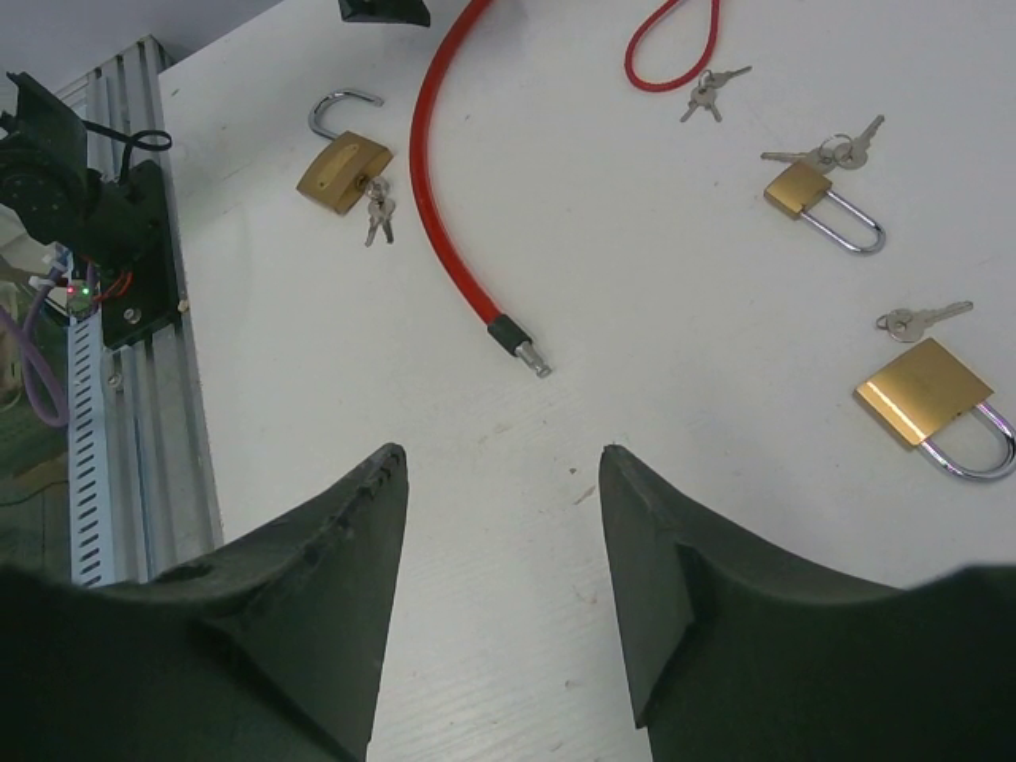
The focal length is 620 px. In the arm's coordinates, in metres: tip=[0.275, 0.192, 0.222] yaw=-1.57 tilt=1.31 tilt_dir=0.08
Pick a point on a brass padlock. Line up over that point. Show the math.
Brass padlock: pixel (354, 159)
Going straight down, the gripper lands at: (618, 568)
Offset right in the picture ≈ -0.185 m
Offset up in the picture ≈ 0.316 m
Picture right, in the arm's axes = (cos(yaw), sin(yaw)) = (cos(-1.57), sin(-1.57)) = (0.001, -1.000)
Picture up, in the arm's axes = (-sin(yaw), cos(yaw)) = (1.000, 0.001)
Move = offset right × picture right + offset up × picture up = -0.185 × (0.001, -1.000) + 0.316 × (1.000, 0.001) = (0.316, 0.185) m
New position = tip + move = (0.275, 0.192) + (0.316, 0.185) = (0.591, 0.377) m
Distance to move = √(0.316² + 0.185²) = 0.366 m
Already lined up (within 0.02 m)? 0.366 ≥ 0.02, so no
